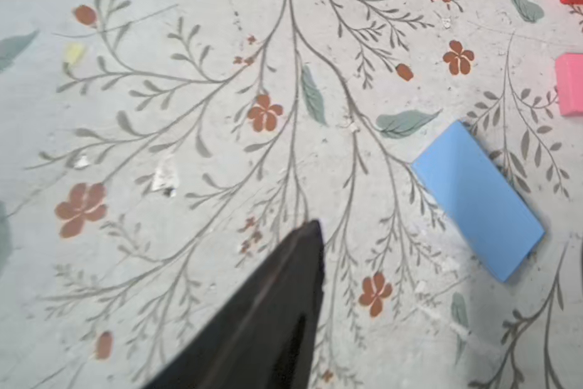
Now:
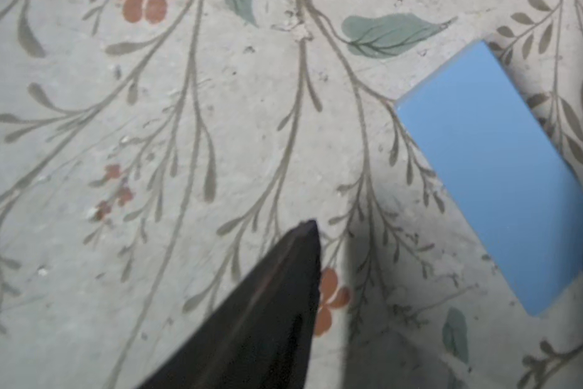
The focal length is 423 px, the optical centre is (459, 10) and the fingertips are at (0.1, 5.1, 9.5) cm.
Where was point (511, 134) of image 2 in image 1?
[481, 177]
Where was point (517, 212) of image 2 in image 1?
[491, 226]
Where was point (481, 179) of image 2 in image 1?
[467, 207]
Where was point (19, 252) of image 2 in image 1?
[199, 276]
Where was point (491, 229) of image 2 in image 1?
[476, 239]
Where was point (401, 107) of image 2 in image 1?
[414, 167]
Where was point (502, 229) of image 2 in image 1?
[483, 238]
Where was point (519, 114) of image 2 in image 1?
[485, 164]
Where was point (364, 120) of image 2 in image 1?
[393, 177]
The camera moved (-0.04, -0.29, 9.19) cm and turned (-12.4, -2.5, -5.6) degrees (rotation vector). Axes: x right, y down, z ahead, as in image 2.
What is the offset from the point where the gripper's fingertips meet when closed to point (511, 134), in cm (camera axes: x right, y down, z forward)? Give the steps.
Match in image 1: (481, 177)
Lens distortion: small, but non-square pixels can throw off triangulation
Depth by eye ≈ 10.5 cm
Right of the camera ≈ 1.3 cm
Down from the camera ≈ 2.9 cm
Offset = (right, down, depth) − fingertips = (1.3, 2.9, 10.5) − (0.1, 5.1, 9.5) = (1.2, -2.2, 1.0) cm
Between the fingers? no
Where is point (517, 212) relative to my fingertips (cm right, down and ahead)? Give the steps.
Match in image 1: (491, 226)
Lens distortion: small, but non-square pixels can throw off triangulation
Depth by eye ≈ 10.5 cm
Right of the camera ≈ 1.4 cm
Down from the camera ≈ 4.7 cm
Offset = (right, down, depth) − fingertips = (1.4, 4.7, 10.5) − (0.1, 5.1, 9.5) = (1.3, -0.4, 1.0) cm
Between the fingers? maybe
